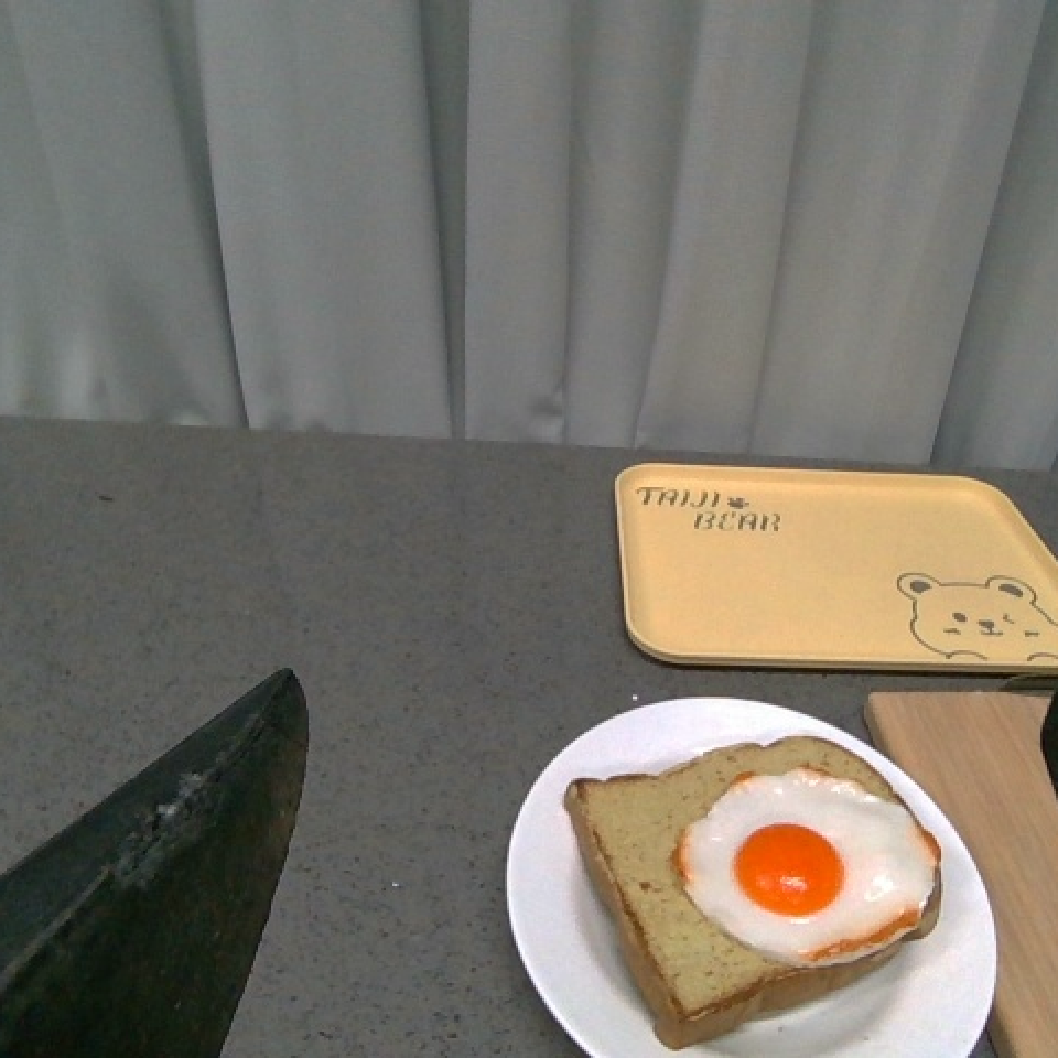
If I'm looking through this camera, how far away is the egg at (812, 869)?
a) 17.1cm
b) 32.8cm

b) 32.8cm

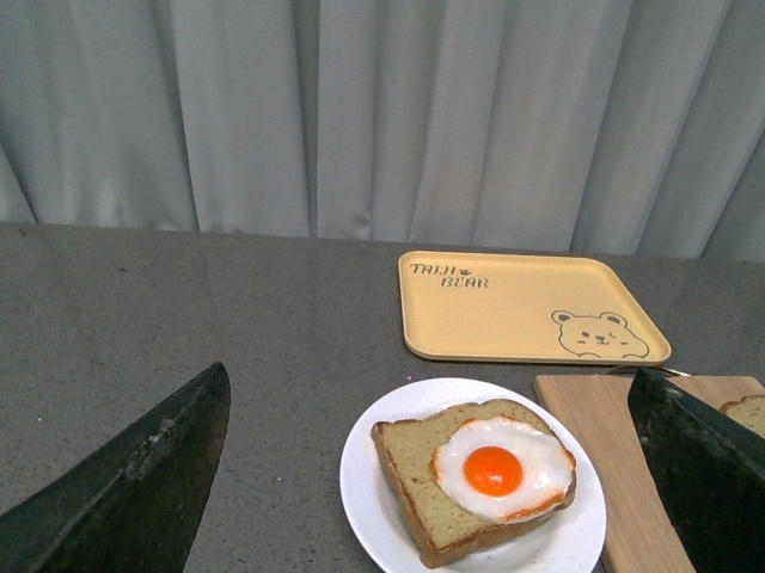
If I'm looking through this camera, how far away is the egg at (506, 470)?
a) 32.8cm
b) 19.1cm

a) 32.8cm

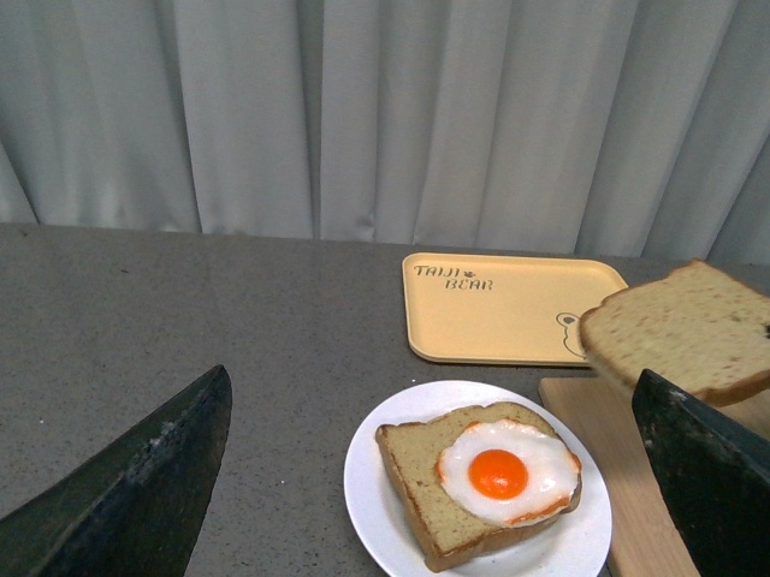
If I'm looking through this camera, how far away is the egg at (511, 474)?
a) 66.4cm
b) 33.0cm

b) 33.0cm

